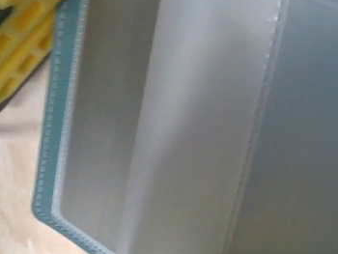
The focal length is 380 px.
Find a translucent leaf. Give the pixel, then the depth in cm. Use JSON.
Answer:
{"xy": [188, 124], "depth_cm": 9.4}

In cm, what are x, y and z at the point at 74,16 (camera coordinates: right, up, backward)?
(-3.0, 3.5, -12.3)

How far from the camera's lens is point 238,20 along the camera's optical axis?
0.281 feet

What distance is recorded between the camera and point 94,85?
0.403 feet

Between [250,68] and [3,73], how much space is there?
80 mm

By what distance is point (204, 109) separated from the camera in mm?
92

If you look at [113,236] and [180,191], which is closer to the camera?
[180,191]

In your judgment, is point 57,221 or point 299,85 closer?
point 299,85

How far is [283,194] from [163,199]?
3.2 centimetres

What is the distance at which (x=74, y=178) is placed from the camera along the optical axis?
5.18 inches

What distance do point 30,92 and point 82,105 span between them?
5.4cm

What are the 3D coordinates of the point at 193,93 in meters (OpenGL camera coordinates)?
(0.006, 0.008, -0.093)

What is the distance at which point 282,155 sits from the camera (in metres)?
0.084

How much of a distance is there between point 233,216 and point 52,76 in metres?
0.079

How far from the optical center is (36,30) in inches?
4.79

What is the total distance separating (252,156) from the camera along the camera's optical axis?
0.088 metres

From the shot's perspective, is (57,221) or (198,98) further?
(57,221)

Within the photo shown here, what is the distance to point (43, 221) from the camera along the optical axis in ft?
0.473
